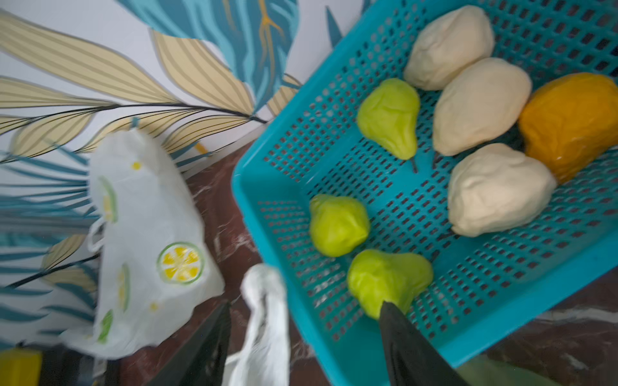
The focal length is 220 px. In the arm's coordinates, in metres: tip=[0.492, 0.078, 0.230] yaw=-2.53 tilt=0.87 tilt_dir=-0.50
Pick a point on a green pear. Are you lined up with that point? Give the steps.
Green pear: pixel (391, 278)
Where the gripper would land if it went straight down: (370, 285)
Offset right in the image ≈ 0.020 m
Offset up in the image ≈ 0.007 m
Image right, in the arm's axes = (cos(yaw), sin(yaw)) = (cos(-2.53), sin(-2.53)) = (-0.819, -0.574)
Image up, in the arm's axes = (-sin(yaw), cos(yaw)) = (0.574, -0.819)
Move = offset right × image right + offset up × image up = 0.020 × (-0.819, -0.574) + 0.007 × (0.574, -0.819) = (-0.012, -0.017) m
New position = tip + move = (0.492, 0.078) + (-0.012, -0.017) = (0.480, 0.061) m
Distance to move = √((-0.012)² + (-0.017)²) = 0.021 m
Lined up (within 0.02 m)? 0.021 ≥ 0.02, so no
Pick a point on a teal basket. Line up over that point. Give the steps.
Teal basket: pixel (505, 275)
Where the gripper would land if it went straight down: (370, 285)
Offset right in the image ≈ 0.103 m
Offset up in the image ≈ 0.012 m
Image right, in the arm's axes = (cos(yaw), sin(yaw)) = (cos(-2.53), sin(-2.53)) = (-0.819, -0.574)
Image up, in the arm's axes = (-sin(yaw), cos(yaw)) = (0.574, -0.819)
Move = offset right × image right + offset up × image up = 0.103 × (-0.819, -0.574) + 0.012 × (0.574, -0.819) = (-0.077, -0.069) m
New position = tip + move = (0.492, 0.078) + (-0.077, -0.069) = (0.415, 0.009) m
Distance to move = √((-0.077)² + (-0.069)²) = 0.103 m
Lined up before moving (within 0.02 m)? 0.103 ≥ 0.02, so no
